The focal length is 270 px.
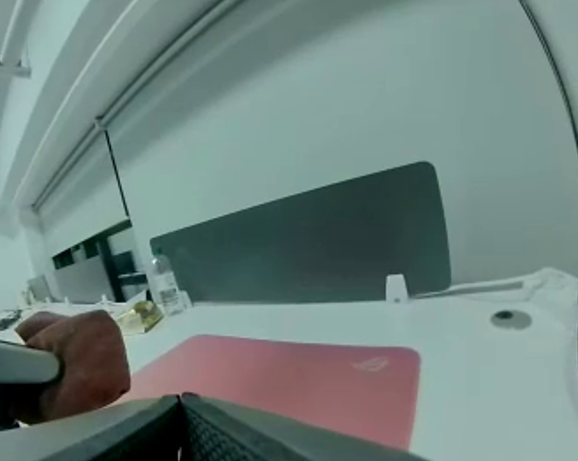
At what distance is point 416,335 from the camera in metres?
0.414

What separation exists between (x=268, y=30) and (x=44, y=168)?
1.864 meters

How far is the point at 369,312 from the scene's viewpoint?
0.530m

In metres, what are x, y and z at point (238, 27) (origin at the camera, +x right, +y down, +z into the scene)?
(-0.120, -0.725, 0.846)

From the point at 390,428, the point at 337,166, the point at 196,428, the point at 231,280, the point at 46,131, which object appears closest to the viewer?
the point at 196,428

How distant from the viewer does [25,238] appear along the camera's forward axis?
181.9 cm

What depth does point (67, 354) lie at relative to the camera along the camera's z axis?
0.473 feet

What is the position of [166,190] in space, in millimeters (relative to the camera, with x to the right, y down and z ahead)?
(-535, -192, 1113)

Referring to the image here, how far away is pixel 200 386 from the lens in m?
0.352

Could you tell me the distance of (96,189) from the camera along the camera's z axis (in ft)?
4.480

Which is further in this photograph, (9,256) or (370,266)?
(9,256)

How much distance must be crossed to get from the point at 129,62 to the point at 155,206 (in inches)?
27.28

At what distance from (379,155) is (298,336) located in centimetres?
54.4

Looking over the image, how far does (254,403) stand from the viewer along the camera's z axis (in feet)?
1.002

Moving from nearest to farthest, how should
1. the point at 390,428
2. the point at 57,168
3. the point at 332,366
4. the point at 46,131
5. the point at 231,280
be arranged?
the point at 390,428
the point at 332,366
the point at 231,280
the point at 46,131
the point at 57,168

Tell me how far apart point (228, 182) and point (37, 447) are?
988mm

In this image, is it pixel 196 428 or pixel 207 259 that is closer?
pixel 196 428

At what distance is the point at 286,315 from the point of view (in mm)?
589

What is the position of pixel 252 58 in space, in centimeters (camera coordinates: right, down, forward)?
(-8.4, -58.7, 85.6)

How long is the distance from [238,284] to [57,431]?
660 millimetres

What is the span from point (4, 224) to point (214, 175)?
2.998 m

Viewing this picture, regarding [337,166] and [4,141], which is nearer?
[337,166]

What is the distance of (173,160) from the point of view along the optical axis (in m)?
1.067
